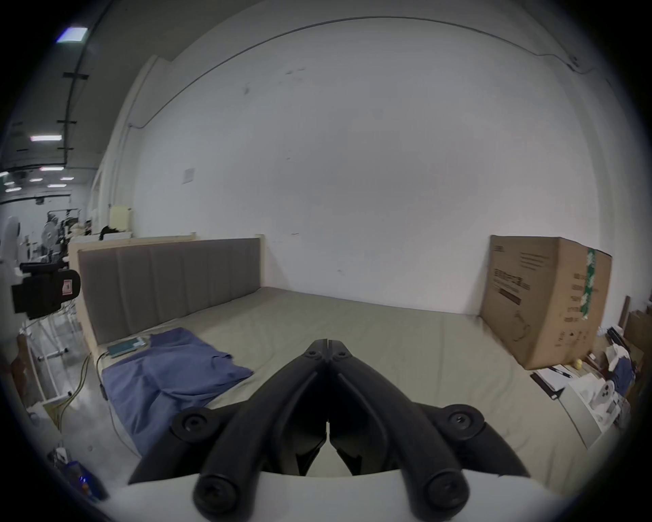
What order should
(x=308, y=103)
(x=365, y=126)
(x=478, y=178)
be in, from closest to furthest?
(x=478, y=178)
(x=365, y=126)
(x=308, y=103)

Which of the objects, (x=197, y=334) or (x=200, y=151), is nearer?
(x=197, y=334)

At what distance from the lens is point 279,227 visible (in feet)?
4.323

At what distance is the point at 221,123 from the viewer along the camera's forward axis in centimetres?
140.5

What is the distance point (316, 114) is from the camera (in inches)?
44.39

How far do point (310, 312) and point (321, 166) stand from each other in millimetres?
905

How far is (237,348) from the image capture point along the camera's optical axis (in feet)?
1.899

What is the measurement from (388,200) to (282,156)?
0.811 metres

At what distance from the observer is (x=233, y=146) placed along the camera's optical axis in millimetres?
1381

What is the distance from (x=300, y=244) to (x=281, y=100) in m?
1.221

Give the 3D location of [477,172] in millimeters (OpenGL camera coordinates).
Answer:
(925, 543, -853)

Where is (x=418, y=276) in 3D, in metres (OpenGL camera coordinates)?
(0.553, -0.087, -1.063)

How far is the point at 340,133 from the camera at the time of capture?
1098 millimetres

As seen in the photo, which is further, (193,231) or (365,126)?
(193,231)

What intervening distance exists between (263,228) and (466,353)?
1411 mm

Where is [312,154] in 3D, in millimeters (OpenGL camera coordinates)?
(-92, 722, -1178)

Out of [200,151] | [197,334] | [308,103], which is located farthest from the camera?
[200,151]

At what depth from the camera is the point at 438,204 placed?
38.33 inches

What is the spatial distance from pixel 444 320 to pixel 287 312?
2.750ft

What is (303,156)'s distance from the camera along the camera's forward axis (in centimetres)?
120.0

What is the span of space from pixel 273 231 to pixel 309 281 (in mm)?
442

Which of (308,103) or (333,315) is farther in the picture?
(308,103)

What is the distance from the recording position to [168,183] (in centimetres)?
176.2
